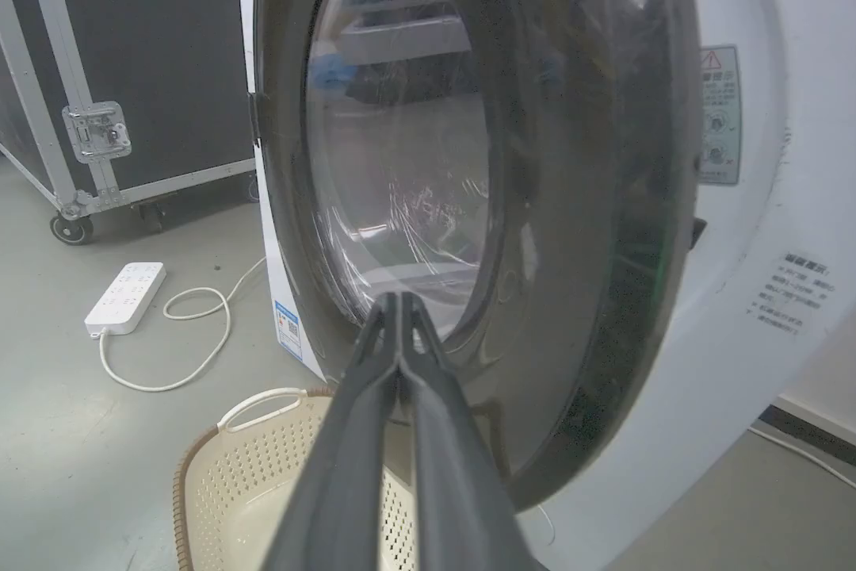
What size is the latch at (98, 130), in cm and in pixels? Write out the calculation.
Physical size ≈ 12.3 cm
Endpoints: (70, 138), (125, 123)
Size in the image = √((125 - 70)² + (138 - 123)²) = 57 px
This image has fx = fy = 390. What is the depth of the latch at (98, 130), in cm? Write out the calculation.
Depth = focal length · physical size / size in the image = 390 · 12.3 / 57 = 84.2 cm
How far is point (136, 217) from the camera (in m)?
1.24
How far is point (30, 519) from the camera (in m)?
0.50
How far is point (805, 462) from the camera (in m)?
0.64
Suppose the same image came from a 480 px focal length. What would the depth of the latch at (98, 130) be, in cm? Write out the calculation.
Depth = focal length · physical size / size in the image = 480 · 12.3 / 57 = 103.6 cm
